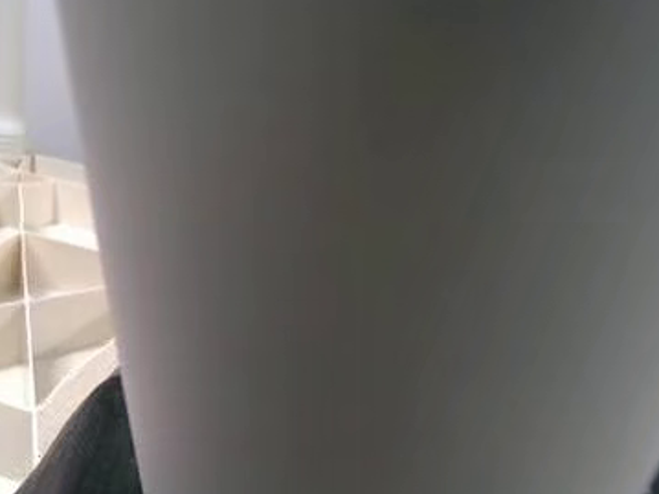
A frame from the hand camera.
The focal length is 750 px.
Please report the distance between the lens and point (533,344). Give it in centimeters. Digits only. 4.9
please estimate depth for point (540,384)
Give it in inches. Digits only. 2.0
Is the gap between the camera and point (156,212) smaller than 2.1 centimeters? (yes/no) no
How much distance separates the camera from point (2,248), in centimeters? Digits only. 39.4
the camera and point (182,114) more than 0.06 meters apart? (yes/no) no
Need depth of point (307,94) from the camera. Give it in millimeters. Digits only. 42
